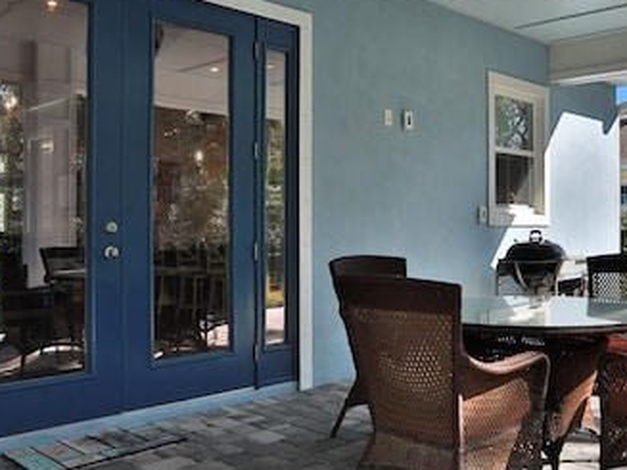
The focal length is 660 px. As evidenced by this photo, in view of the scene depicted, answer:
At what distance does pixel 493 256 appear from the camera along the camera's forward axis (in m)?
6.28

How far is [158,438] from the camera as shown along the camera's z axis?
3785 millimetres

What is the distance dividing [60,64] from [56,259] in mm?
1055

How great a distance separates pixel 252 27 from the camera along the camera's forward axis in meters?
4.53

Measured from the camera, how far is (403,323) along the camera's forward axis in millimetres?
2415

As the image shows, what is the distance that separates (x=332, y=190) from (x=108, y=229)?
5.41 feet

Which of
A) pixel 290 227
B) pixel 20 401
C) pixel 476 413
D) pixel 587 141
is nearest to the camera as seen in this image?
pixel 476 413

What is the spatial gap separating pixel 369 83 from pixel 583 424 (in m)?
3.04

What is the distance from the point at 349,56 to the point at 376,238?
4.64ft

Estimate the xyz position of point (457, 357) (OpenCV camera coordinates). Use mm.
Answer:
(516, 437, 2323)

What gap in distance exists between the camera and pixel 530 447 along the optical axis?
265 cm

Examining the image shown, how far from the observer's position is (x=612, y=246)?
7.90 metres

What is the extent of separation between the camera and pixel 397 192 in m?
5.38

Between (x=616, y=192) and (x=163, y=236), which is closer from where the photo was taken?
(x=163, y=236)

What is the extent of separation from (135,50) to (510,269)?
3.51 meters

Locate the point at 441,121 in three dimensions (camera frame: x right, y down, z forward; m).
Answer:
(1.14, -1.00, 5.73)

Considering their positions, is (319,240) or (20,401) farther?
(319,240)

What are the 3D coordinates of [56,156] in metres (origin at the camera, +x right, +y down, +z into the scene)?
(-1.35, -0.42, 3.79)

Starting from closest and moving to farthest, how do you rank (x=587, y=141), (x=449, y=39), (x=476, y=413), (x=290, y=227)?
(x=476, y=413), (x=290, y=227), (x=449, y=39), (x=587, y=141)

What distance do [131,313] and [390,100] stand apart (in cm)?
259

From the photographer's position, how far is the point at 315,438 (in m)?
3.70

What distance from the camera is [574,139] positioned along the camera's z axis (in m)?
7.34

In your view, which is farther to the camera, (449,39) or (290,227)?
(449,39)
